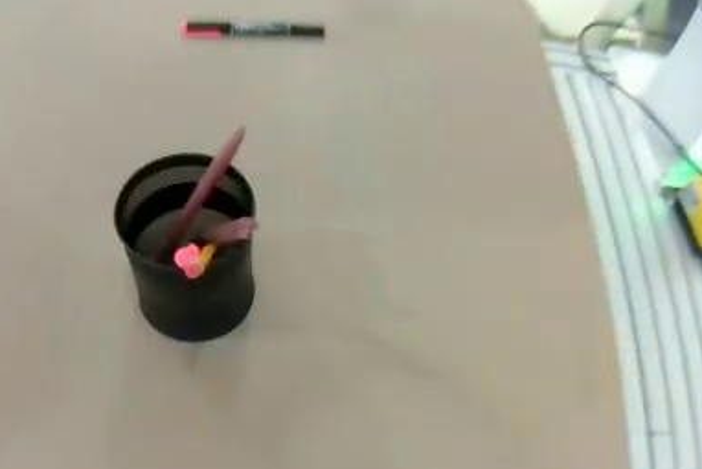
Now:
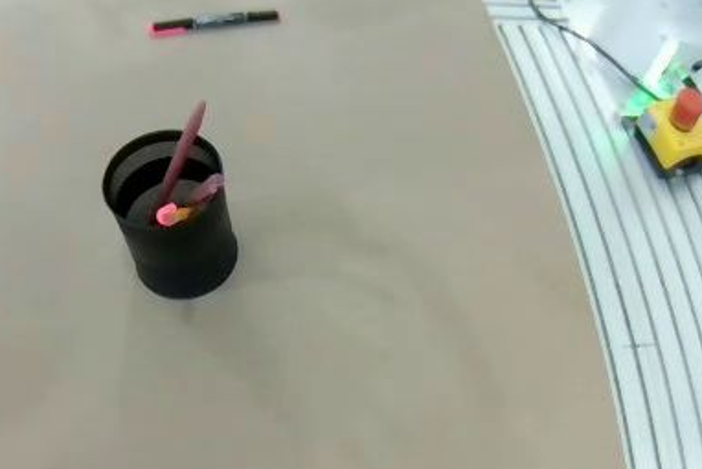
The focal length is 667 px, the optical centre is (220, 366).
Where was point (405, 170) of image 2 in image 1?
[445, 224]
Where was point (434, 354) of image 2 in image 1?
[456, 435]
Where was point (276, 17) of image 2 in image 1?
[322, 34]
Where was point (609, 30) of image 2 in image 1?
[660, 92]
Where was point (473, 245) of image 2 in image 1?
[509, 318]
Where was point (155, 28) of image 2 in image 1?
[188, 28]
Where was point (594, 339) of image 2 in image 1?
[623, 436]
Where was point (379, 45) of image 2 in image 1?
[429, 79]
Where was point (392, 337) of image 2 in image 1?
[412, 411]
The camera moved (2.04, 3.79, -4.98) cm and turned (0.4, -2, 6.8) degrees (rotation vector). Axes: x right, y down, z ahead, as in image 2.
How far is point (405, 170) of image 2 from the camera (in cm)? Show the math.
Match in image 1: (445, 224)
Lens distortion: too large to triangulate
Estimated depth ≈ 53.1 cm
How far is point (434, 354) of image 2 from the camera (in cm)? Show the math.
Match in image 1: (456, 435)
Lens distortion: too large to triangulate
Estimated depth ≈ 46.9 cm
